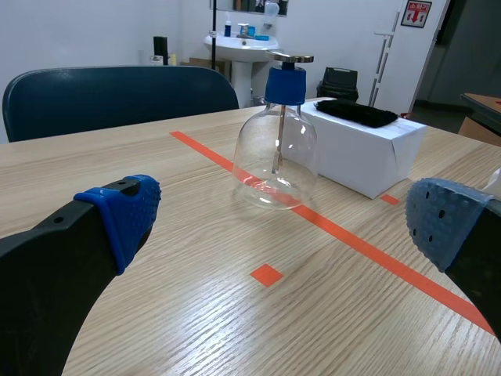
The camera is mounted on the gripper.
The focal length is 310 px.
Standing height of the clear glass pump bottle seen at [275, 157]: 14 cm.
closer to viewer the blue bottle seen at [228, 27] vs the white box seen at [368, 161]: The white box.
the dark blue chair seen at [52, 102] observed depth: 52 cm.
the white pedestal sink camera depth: 218 cm.
